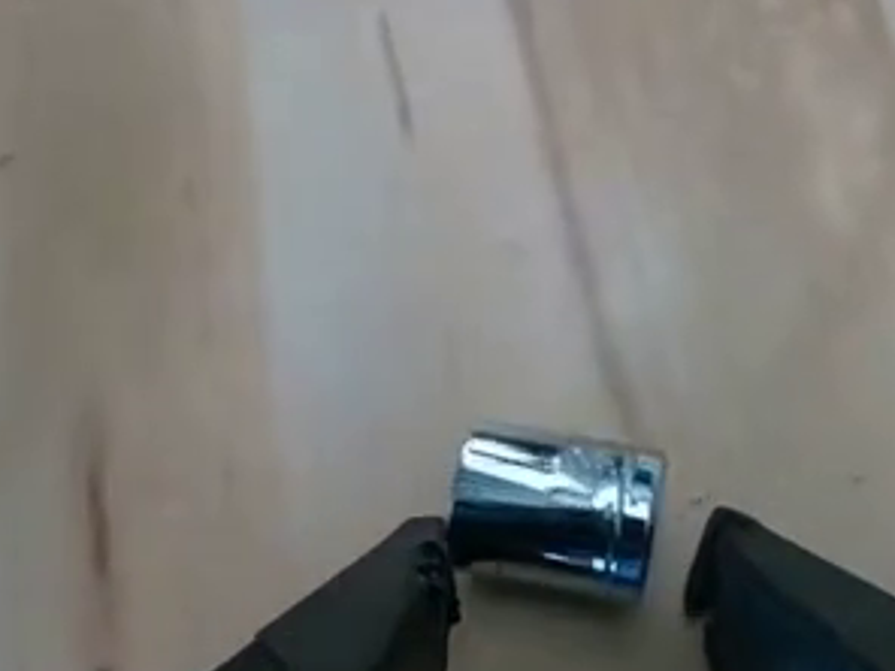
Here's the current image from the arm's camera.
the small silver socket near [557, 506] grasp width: 2 cm
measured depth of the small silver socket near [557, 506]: 10 cm
